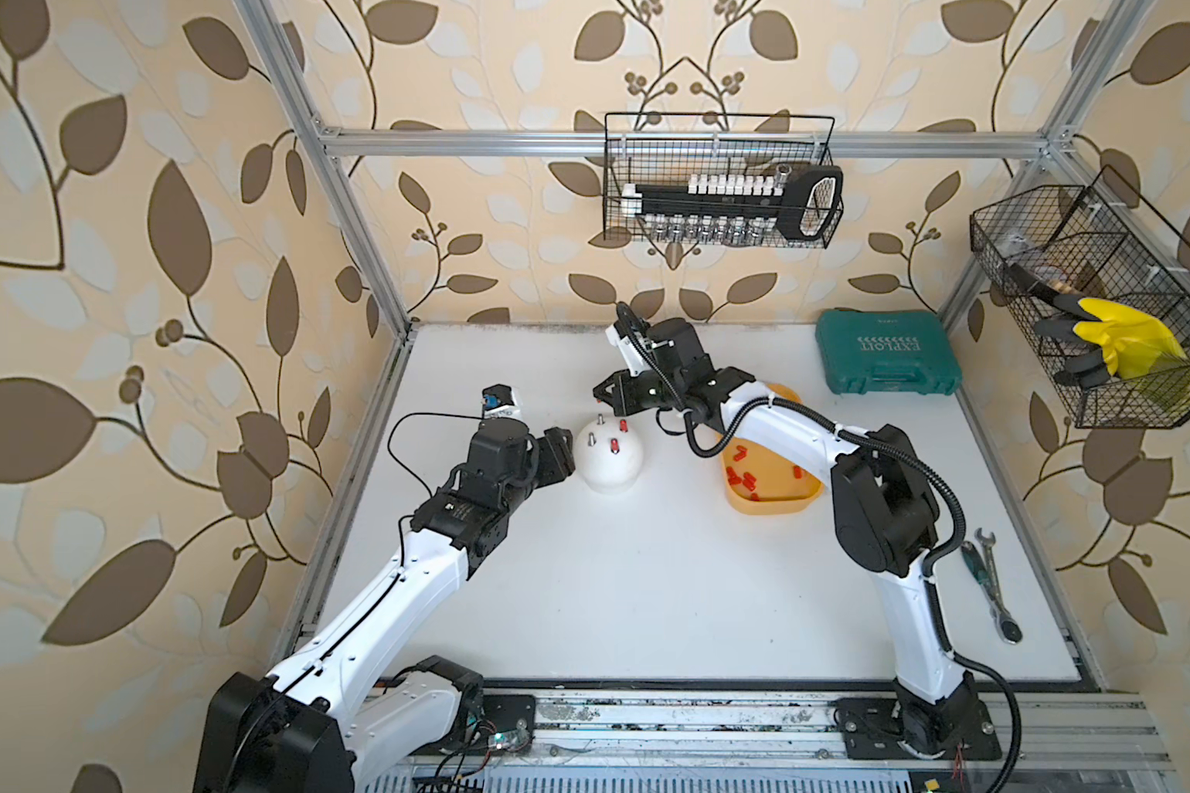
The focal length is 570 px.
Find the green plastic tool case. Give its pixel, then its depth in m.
(864, 351), 1.125 m
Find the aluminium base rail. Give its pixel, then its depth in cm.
(580, 748), 73.7 cm
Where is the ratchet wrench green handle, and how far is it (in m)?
(980, 558), 0.893 m
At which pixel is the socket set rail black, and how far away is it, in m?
(804, 203), 0.856 m
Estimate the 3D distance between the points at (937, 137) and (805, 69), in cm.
26.2
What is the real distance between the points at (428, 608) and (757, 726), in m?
0.49
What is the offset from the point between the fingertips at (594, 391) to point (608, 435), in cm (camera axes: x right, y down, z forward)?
2.4, 7.1, -2.6
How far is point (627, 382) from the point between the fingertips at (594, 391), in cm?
10.7
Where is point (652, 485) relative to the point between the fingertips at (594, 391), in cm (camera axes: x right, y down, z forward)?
9.6, 16.5, 6.2
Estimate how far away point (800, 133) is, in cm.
93.6
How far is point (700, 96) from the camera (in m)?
0.90
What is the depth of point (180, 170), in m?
0.68
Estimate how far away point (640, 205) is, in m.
0.85
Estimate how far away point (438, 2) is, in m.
0.80
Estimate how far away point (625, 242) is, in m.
1.11
